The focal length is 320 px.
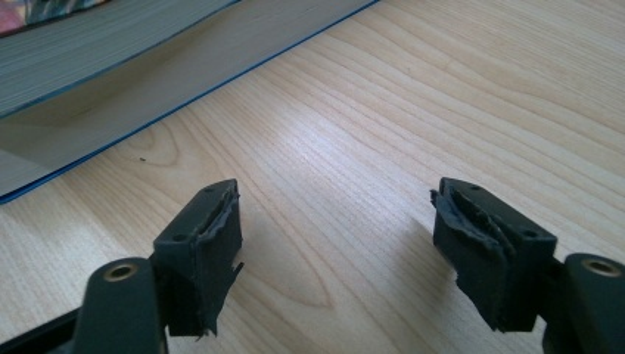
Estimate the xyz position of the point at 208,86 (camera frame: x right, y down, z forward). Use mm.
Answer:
(-44, -40, 137)

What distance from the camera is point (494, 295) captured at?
0.220 feet

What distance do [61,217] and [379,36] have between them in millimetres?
157

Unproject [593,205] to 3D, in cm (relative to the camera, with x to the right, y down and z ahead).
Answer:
(10.2, 1.0, 11.5)

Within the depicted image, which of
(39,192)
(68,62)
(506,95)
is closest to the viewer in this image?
(68,62)

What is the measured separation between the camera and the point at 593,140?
130 millimetres

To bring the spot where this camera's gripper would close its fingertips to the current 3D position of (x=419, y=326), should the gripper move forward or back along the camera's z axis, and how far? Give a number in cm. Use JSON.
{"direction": "back", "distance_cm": 1.8}

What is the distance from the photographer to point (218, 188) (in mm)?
88

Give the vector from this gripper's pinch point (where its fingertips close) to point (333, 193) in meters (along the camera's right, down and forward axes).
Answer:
(-0.001, -0.003, 0.004)

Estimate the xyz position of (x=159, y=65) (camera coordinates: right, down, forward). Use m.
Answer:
(-0.055, -0.041, 0.116)

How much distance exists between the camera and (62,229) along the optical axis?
107mm

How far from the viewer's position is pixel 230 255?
82 millimetres

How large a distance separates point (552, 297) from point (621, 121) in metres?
0.121

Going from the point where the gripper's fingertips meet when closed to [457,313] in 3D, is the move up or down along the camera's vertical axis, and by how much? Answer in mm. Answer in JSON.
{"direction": "down", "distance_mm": 33}

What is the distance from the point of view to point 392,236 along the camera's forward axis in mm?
108

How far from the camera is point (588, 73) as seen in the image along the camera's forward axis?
0.150 m

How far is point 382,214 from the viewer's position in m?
0.112

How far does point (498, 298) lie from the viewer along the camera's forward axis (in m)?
0.066

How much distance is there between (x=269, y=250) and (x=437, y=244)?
5.3 centimetres

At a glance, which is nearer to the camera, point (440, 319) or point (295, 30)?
point (440, 319)

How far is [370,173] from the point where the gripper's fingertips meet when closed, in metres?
0.019

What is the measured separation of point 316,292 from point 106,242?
71 mm

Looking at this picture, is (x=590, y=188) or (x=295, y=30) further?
(x=295, y=30)

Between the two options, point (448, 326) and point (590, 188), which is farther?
point (590, 188)

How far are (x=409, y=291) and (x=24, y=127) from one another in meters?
0.132

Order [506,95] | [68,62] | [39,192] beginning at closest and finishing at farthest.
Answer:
[68,62], [39,192], [506,95]

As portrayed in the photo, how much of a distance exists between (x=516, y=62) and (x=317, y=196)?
121mm
